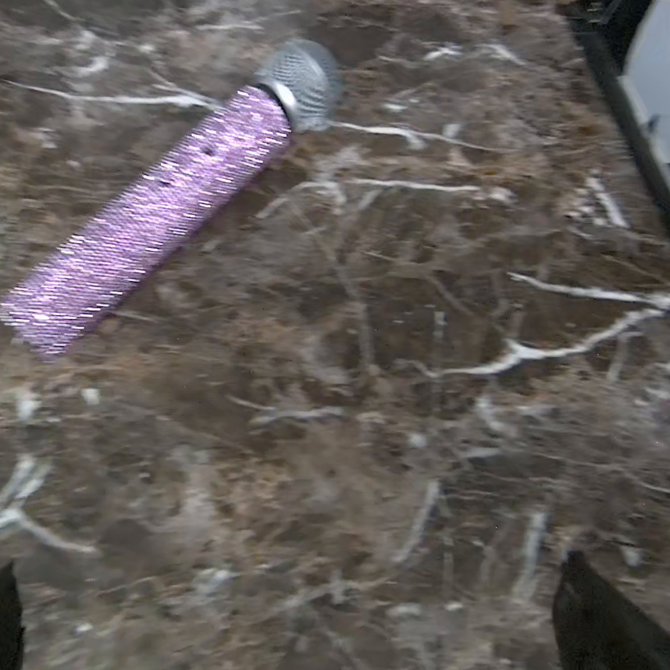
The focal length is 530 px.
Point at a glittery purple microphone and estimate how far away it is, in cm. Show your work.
Pixel: (152, 218)
Endpoints: (22, 339), (333, 60)
Size in the image = √((333 − 22)² + (339 − 60)²) = 418 px
True size ≈ 22.5 cm
Depth = focal length × true size / size in the image = 530 × 22.5 / 418 = 28.5 cm
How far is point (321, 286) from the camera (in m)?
0.300
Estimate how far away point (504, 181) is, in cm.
34.7
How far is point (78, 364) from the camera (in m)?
0.267
